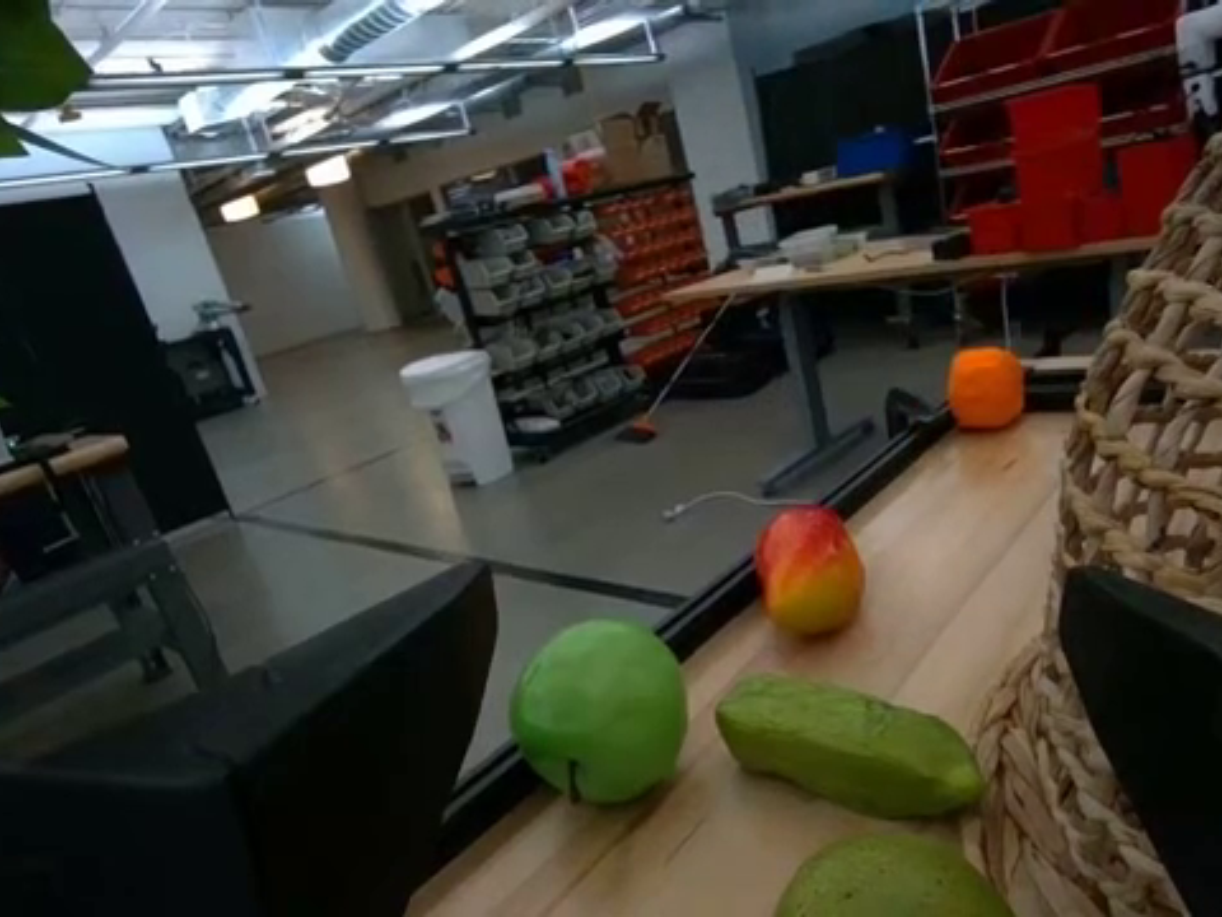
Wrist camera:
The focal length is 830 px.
Prompt: Planning a pinch grasp on the fruit seen at (599,699): how wide is it? [centimeters]
Response: 7.9 centimeters

Prompt: depth from camera for the fruit seen at (599,699)
[centimeters]
Response: 36.3 centimeters

